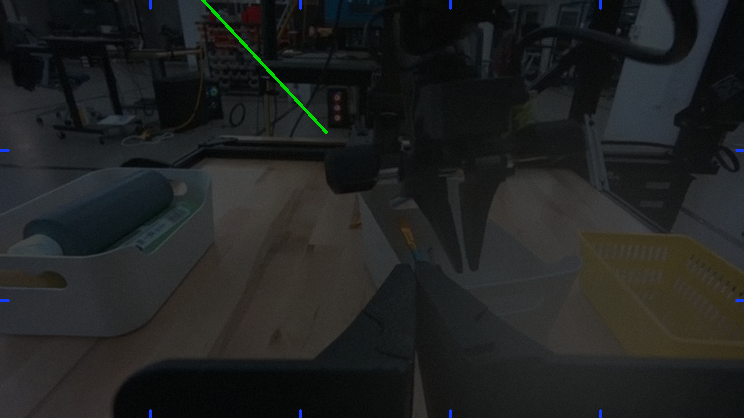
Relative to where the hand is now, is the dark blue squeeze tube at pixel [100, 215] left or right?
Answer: Left
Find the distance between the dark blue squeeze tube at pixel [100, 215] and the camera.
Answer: 33.7 cm
